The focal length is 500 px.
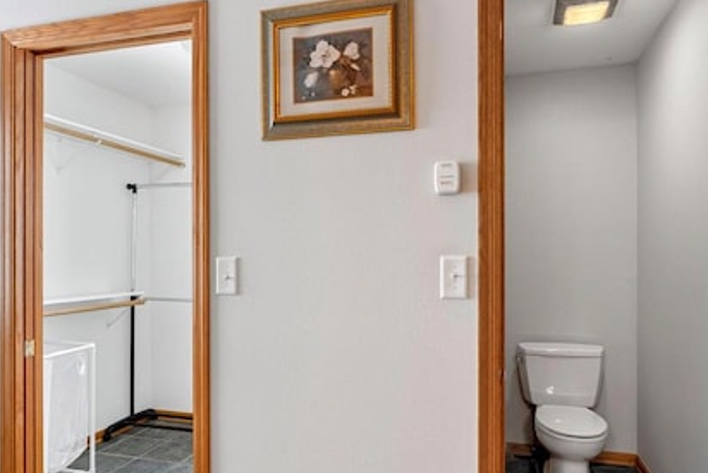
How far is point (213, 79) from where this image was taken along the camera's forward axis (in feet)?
5.47

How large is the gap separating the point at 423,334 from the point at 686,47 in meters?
1.96

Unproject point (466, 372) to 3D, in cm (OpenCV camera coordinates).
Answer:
(32, 39, 139)

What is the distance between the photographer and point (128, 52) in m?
2.98

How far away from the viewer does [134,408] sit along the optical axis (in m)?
3.81

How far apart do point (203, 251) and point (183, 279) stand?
96.4 inches

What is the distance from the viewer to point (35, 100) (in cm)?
199

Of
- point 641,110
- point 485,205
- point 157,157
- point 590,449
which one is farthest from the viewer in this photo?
point 157,157

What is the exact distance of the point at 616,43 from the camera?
113 inches

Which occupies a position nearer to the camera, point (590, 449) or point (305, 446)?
point (305, 446)

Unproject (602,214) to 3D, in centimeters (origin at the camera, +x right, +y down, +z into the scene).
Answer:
(156, -13, 312)

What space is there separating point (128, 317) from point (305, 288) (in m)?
2.77

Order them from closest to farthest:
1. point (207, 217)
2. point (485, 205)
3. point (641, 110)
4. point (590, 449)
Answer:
point (485, 205)
point (207, 217)
point (590, 449)
point (641, 110)

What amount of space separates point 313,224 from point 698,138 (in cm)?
176

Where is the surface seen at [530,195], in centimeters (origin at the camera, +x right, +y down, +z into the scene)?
(115, -26, 324)

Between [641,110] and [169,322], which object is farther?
[169,322]

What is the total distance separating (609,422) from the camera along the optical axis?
302 centimetres

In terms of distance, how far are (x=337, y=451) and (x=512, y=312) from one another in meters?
2.06

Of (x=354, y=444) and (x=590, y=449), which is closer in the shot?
(x=354, y=444)

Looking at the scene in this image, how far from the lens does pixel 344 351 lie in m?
1.50

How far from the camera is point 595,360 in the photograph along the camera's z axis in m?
2.85

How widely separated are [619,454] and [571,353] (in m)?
0.79

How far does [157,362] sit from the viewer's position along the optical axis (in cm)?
397
